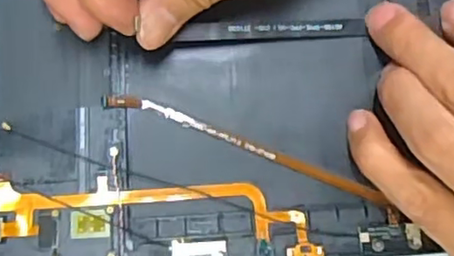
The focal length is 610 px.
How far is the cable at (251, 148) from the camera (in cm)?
24.1
